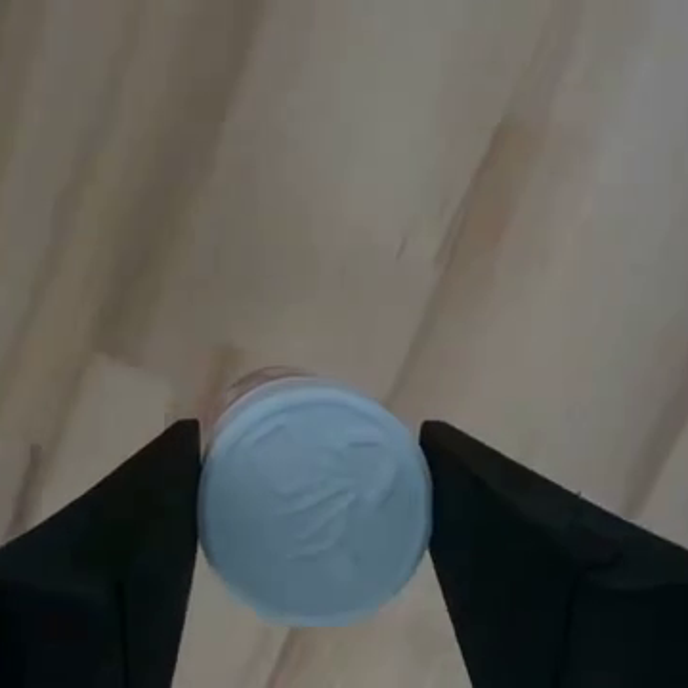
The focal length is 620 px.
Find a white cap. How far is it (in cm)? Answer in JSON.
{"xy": [314, 515], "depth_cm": 9.2}
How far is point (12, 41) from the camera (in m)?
0.255
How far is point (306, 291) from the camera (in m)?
0.276
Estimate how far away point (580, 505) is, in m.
0.075
